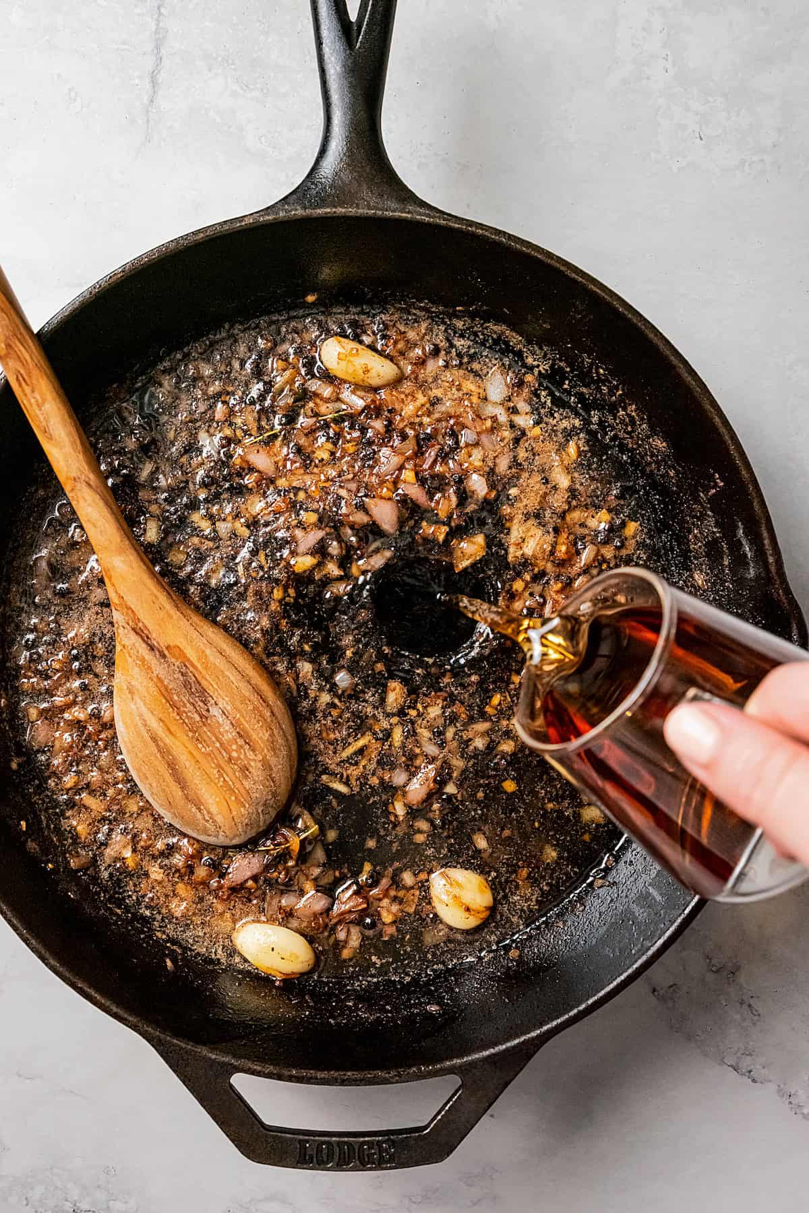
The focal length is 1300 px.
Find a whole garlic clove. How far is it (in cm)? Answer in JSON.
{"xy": [358, 363], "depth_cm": 49.9}
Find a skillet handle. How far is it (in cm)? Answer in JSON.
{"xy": [344, 1145], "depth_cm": 44.8}
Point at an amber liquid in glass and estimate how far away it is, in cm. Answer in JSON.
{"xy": [636, 735], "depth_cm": 36.2}
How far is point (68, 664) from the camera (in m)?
0.50
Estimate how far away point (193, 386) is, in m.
0.51
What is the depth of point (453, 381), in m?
0.51
